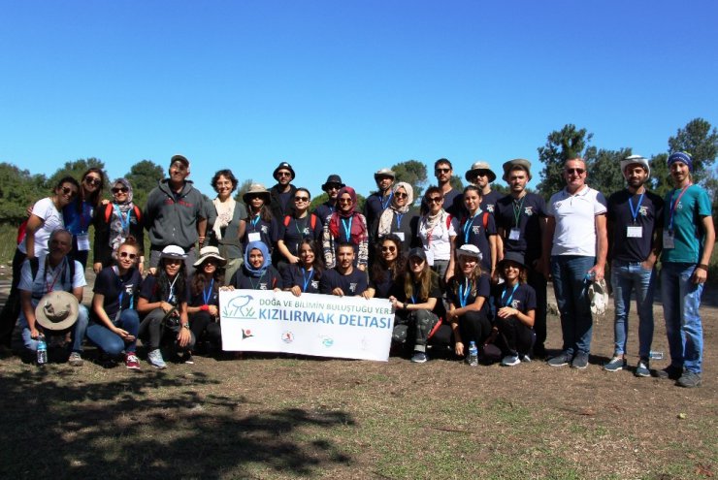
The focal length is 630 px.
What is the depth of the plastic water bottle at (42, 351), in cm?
639.1
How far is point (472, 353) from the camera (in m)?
7.09
